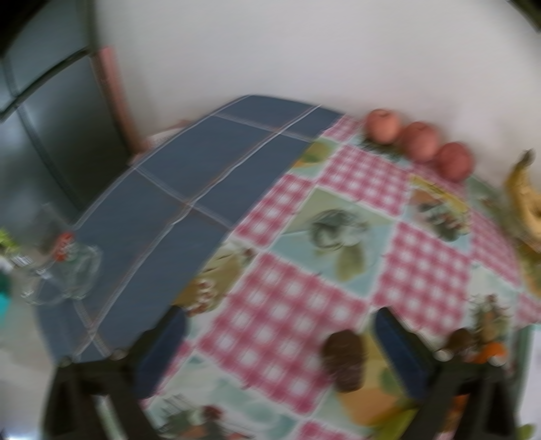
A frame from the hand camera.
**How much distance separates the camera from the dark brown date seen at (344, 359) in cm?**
I'd estimate 14.0 cm.

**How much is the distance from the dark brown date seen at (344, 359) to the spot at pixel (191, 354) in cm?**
Close to 13.9 cm.

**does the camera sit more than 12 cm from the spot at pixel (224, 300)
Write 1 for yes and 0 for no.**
1

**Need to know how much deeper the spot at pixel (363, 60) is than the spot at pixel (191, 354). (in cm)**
The spot at pixel (363, 60) is 17.7 cm farther back.

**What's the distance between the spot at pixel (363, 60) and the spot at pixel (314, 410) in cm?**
Around 56.5 cm.

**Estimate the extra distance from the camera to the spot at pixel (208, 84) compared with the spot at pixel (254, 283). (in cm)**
Roughly 39.4 cm farther from the camera.

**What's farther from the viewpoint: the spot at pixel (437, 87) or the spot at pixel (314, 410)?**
the spot at pixel (437, 87)

